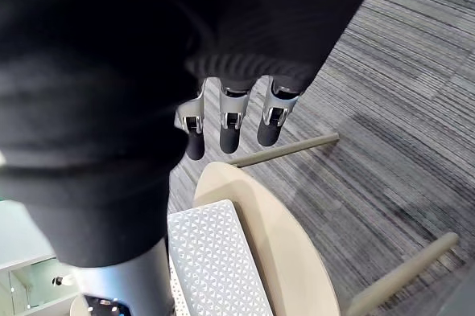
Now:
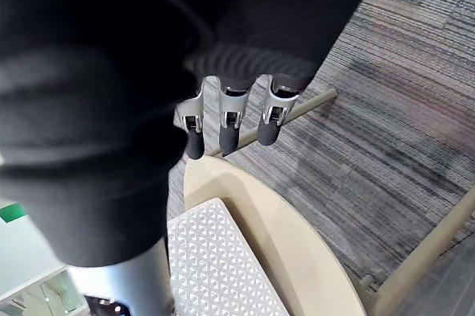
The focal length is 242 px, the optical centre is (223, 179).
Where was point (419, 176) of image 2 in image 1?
[400, 220]
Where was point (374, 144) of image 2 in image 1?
[365, 186]
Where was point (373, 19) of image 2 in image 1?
[377, 83]
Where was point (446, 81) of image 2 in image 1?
[430, 143]
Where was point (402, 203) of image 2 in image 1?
[383, 243]
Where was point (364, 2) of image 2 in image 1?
[372, 68]
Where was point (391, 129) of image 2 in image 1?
[381, 176]
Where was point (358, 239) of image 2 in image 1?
[339, 272]
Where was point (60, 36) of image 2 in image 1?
on the gripper
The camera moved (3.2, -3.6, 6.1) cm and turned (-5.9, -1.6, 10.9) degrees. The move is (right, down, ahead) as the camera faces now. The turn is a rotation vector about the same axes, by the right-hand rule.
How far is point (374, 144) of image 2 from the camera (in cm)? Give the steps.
Same point in image 1: (365, 186)
Lens distortion: small
Without the rotation = (365, 186) rotated by (5.9, 1.6, -10.9) degrees = (372, 133)
Parallax in y = 133 - 144 = -11 px
Pixels from centre = 133 - 179 = -46 px
Depth = (focal length · move down - pixels from centre · move ahead) / parallax = (242 · (-3.6) - (-46) · 6.1) / (-11) = (-871.2 - (-280.6)) / (-11) = -590.6 / (-11) = 53.7 cm
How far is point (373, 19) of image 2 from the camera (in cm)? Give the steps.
Same point in image 1: (377, 83)
Lens distortion: small
Without the rotation = (377, 83) rotated by (5.9, 1.6, -10.9) degrees = (370, 20)
Parallax in x = 370 - 373 = -3 px, too small to triangulate
Estimated depth ≈ 43.9 cm
